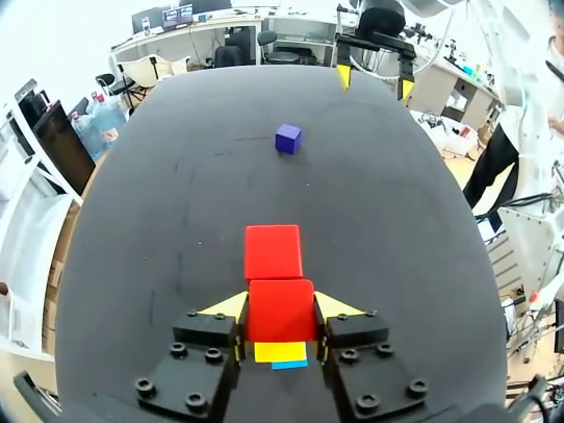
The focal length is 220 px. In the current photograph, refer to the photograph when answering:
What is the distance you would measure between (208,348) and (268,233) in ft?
0.222

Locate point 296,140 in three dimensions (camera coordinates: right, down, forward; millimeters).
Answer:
(21, -104, 308)

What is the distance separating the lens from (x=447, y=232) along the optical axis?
0.864 feet

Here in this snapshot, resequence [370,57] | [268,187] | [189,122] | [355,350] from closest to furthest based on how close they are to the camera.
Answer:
[355,350], [268,187], [189,122], [370,57]

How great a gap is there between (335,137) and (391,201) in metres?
0.150

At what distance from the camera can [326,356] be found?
72mm

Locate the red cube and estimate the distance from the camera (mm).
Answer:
[281, 318], 91 mm

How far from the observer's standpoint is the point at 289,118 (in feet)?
1.262

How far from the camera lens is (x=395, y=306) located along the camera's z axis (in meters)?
0.208

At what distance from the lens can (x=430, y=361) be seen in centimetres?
16.6

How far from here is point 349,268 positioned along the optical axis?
0.768ft

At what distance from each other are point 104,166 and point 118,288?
253mm

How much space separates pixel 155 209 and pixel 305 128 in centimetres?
27.9

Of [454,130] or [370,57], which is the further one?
[370,57]

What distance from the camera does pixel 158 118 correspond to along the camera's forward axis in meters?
0.389

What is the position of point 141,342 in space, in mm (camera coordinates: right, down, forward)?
(-154, 143, 170)

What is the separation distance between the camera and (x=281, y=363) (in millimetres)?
152

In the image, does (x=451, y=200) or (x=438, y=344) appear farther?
(x=451, y=200)
